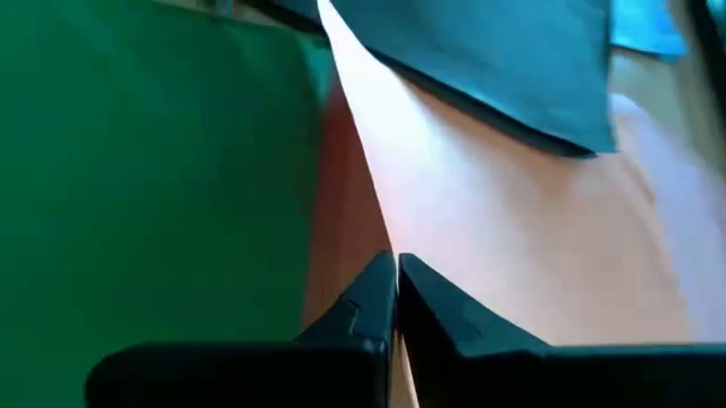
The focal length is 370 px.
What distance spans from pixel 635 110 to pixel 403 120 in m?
0.234

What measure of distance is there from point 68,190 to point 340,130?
0.466 feet

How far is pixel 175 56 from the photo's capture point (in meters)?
0.208

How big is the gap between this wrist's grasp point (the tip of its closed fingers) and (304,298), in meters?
0.096

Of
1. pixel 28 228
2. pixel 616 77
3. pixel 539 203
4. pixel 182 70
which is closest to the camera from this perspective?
pixel 28 228

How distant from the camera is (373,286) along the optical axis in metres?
0.080

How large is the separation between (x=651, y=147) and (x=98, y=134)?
0.407 m

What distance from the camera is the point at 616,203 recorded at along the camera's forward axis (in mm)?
284

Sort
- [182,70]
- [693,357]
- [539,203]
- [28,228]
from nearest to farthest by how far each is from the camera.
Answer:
[693,357] → [28,228] → [182,70] → [539,203]

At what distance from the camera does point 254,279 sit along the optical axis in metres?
0.185

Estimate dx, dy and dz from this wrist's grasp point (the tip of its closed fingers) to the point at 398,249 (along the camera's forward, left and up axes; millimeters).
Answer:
(106, -10, -8)

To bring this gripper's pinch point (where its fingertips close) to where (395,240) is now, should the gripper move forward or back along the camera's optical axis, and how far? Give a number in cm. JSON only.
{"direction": "forward", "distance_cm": 10.7}

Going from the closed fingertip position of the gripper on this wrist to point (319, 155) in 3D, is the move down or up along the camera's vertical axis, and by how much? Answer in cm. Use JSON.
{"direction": "up", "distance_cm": 4.7}

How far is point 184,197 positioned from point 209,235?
23 millimetres

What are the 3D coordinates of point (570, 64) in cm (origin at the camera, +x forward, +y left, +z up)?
(31.0, -17.5, 12.0)

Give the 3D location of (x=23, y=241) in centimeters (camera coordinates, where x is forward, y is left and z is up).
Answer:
(16.1, 15.0, -1.6)

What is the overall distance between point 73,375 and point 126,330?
2.4 cm

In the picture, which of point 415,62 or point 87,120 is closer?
point 87,120

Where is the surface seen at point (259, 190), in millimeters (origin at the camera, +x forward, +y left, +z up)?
(199, 56, 8)

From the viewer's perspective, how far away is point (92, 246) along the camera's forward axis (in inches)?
6.63

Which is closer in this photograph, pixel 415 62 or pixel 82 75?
pixel 82 75

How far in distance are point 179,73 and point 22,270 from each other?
0.122 meters

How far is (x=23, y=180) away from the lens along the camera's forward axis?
0.551 ft

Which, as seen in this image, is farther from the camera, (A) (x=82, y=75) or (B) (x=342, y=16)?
(B) (x=342, y=16)

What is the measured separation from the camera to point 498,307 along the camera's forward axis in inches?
8.85

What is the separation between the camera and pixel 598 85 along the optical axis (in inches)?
12.33

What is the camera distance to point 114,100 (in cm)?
19.1
